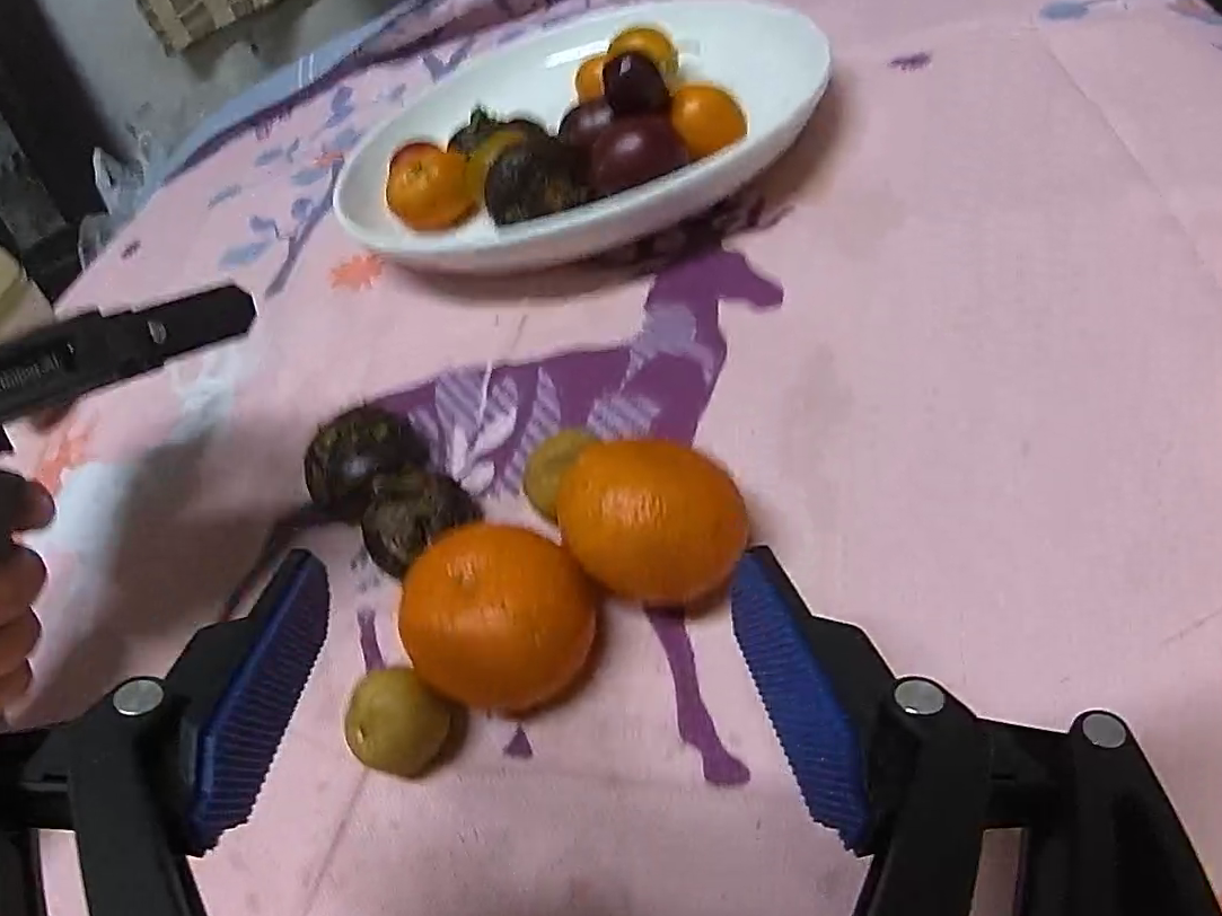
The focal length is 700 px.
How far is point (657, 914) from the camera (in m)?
0.107
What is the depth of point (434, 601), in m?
0.146
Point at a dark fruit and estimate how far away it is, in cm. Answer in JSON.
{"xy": [368, 443], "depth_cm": 21.8}
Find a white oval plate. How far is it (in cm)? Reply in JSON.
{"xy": [763, 51], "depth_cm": 32.0}
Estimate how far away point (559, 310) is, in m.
0.256
